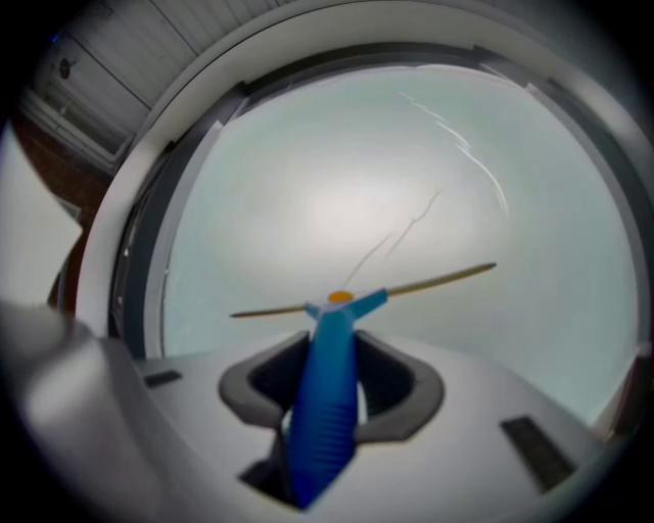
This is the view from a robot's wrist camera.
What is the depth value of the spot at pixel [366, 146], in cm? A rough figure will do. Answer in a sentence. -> Measured from the camera, the spot at pixel [366, 146] is 24 centimeters away.
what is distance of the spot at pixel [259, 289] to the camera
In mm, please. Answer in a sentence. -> The spot at pixel [259, 289] is at a depth of 219 millimeters.
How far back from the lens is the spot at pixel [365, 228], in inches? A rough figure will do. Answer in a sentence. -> From the viewpoint of this photo, the spot at pixel [365, 228] is 8 inches away.
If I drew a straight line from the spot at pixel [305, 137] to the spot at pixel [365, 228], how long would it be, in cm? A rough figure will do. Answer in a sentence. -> Measured point to point, the spot at pixel [305, 137] and the spot at pixel [365, 228] are 28 centimeters apart.
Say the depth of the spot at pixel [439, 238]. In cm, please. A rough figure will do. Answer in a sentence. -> The spot at pixel [439, 238] has a depth from the camera of 17 centimeters.
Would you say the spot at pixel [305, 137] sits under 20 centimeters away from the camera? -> No
